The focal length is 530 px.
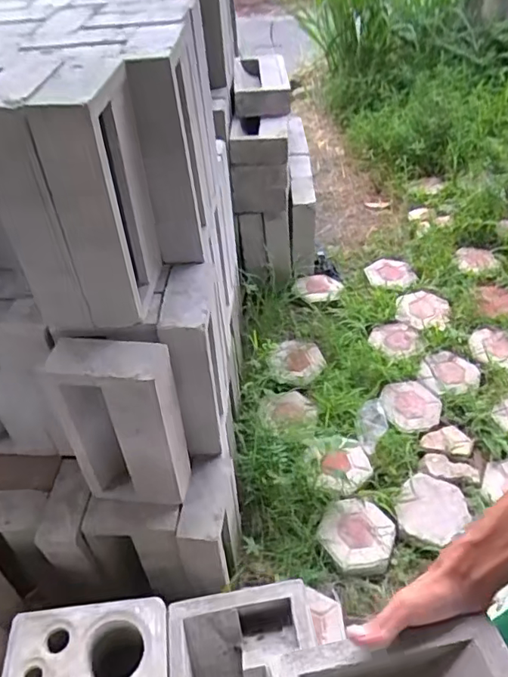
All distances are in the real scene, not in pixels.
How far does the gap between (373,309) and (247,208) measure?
1.989 feet

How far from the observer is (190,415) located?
1.118 metres

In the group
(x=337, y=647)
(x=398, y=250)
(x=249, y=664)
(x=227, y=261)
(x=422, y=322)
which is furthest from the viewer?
(x=398, y=250)

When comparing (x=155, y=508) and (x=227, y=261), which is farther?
(x=227, y=261)

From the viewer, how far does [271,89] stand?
75.44 inches

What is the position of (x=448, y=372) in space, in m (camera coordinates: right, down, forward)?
(0.661, 0.114, 1.812)

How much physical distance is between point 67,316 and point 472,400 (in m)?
1.307

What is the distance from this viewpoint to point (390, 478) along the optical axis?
1.551m

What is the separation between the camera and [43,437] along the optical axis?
1.222m

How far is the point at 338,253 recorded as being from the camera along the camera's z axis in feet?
7.951

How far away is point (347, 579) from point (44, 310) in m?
0.994

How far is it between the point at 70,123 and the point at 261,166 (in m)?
1.225

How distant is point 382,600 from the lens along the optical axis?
1.298 meters

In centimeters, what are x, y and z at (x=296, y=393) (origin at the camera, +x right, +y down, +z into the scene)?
(13.9, 17.9, 174.3)

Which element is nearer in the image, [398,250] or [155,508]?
[155,508]

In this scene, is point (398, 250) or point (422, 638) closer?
point (422, 638)

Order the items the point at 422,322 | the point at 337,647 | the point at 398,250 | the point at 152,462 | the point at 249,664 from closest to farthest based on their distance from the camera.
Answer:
the point at 337,647 < the point at 249,664 < the point at 152,462 < the point at 422,322 < the point at 398,250

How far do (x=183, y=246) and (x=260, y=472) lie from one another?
0.651 m

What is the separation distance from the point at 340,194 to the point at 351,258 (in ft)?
1.949

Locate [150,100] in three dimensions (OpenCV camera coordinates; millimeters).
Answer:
(-170, -394, 882)

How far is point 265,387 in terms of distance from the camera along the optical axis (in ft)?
5.642

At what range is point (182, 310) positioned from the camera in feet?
3.223

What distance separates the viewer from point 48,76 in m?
0.756
